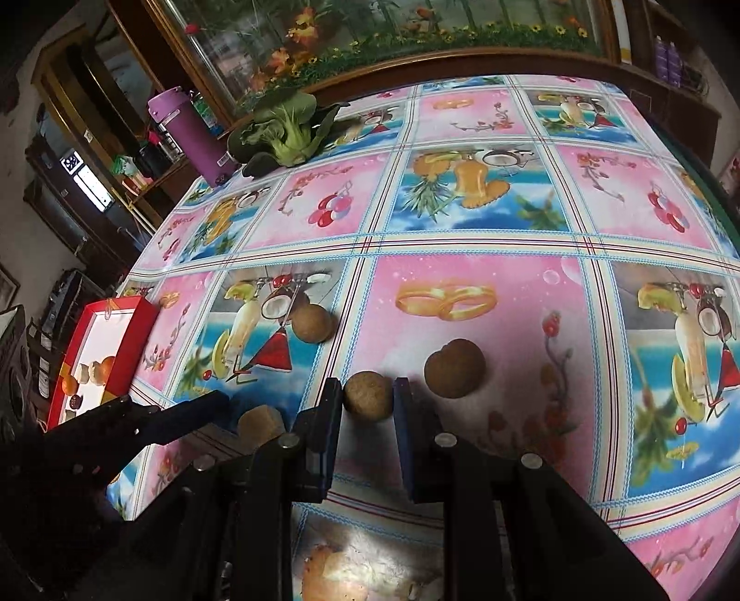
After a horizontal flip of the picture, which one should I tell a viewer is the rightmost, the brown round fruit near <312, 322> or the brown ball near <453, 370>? The brown round fruit.
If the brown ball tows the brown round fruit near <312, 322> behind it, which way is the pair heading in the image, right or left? Right.
